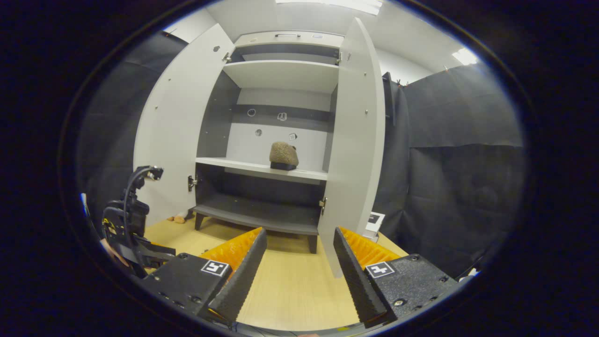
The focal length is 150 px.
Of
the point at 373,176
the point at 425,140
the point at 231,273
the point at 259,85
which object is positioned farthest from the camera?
the point at 425,140

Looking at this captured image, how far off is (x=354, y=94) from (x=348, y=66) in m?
0.152

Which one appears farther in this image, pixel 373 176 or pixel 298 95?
pixel 298 95

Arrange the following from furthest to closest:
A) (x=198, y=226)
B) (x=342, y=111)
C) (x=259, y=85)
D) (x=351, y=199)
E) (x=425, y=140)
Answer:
1. (x=425, y=140)
2. (x=259, y=85)
3. (x=198, y=226)
4. (x=342, y=111)
5. (x=351, y=199)

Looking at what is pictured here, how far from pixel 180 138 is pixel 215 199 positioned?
32.5 cm

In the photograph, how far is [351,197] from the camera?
0.236 m

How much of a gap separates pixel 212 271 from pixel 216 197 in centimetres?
60.4

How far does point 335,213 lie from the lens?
300mm

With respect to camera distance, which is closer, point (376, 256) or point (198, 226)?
point (376, 256)

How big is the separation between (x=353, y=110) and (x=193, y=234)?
0.663m

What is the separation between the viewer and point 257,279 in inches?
11.15

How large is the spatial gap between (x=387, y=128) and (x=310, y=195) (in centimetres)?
80.2

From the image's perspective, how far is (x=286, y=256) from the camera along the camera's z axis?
42.0 cm

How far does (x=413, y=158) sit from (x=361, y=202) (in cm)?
103.9

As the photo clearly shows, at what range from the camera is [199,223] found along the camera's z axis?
440mm

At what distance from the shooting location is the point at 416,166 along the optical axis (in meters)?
0.857

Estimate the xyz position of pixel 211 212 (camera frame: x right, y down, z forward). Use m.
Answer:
(-0.301, 0.153, 0.424)

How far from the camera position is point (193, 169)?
0.424 m

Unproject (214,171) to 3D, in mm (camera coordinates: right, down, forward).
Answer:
(-377, -6, 581)

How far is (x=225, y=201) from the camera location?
21.35 inches

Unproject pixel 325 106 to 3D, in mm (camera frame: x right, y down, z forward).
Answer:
(122, -365, 665)

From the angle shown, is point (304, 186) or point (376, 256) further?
point (304, 186)

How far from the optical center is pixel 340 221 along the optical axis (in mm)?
261
